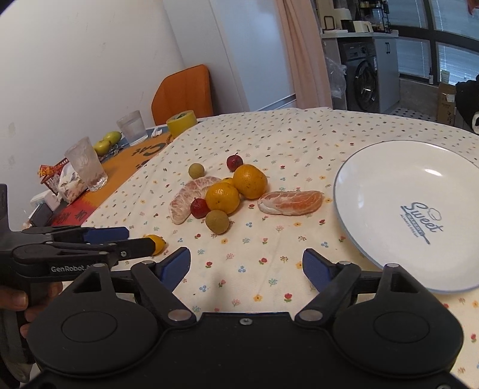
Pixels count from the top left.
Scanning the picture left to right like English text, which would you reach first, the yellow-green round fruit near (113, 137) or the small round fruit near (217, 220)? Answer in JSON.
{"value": "the yellow-green round fruit"}
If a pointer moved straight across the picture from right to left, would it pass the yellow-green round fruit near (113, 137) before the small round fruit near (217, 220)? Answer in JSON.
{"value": "no"}
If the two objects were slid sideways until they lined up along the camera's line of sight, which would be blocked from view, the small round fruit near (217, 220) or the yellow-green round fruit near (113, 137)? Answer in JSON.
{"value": "the yellow-green round fruit"}
